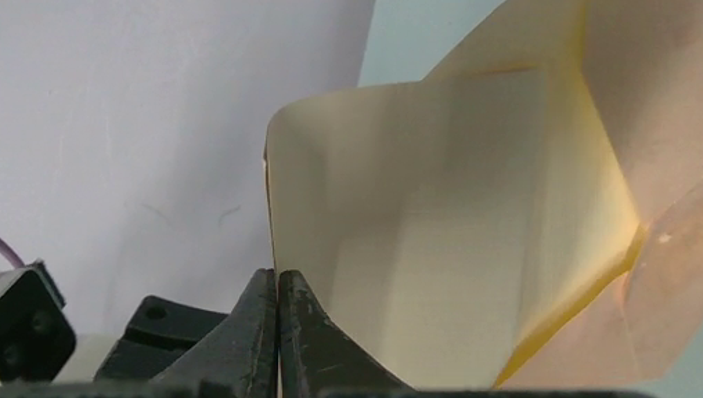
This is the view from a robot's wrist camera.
| pixel (204,246) camera depth (cm) | 74 |
| nearest to cam (pixel (343,347)|pixel (364,35)) | pixel (343,347) |
| farthest of pixel (242,177) and pixel (399,299) | pixel (242,177) |
| pixel (155,118) observed depth (cm) | 67 |
| pixel (242,177) ↔ pixel (204,246) distance (cm) | 10 |
